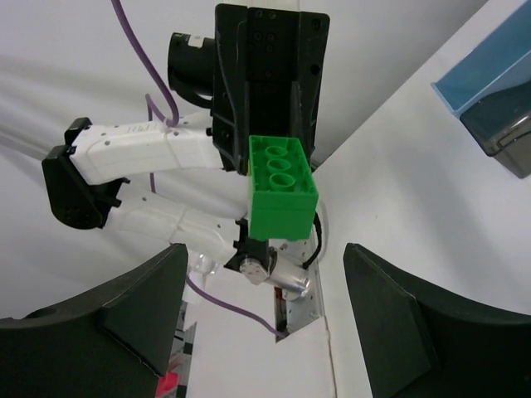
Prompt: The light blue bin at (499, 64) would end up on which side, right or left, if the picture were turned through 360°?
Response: Right

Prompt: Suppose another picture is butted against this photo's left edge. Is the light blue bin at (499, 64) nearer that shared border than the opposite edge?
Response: No

